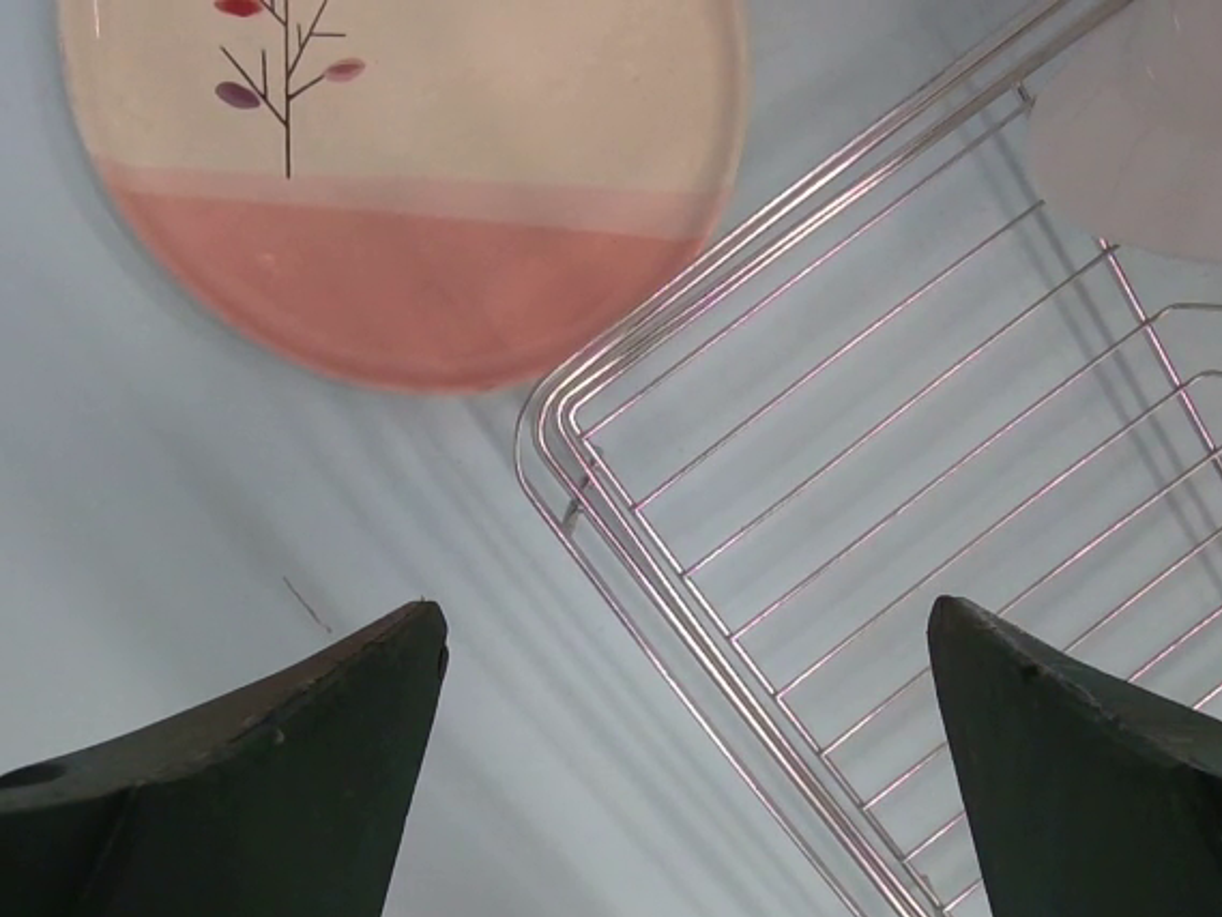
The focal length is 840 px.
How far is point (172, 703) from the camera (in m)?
0.30
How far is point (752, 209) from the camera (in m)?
0.30
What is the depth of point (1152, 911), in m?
0.08
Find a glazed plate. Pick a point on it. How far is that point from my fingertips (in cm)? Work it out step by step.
Where the fingertips would meet: pixel (684, 622), depth ~ 14.9 cm
Glazed plate: pixel (422, 194), depth ~ 27.9 cm
Ahead = object depth - fingertip depth = 27.9 - 14.9 = 13.0 cm
Right of the fingertips ~ -8.9 cm
Down from the fingertips ~ -12.7 cm
Distance = sqrt(ahead**2 + right**2 + down**2) = sqrt(13.0**2 + (-8.9)**2 + (-12.7)**2) = 20.2 cm
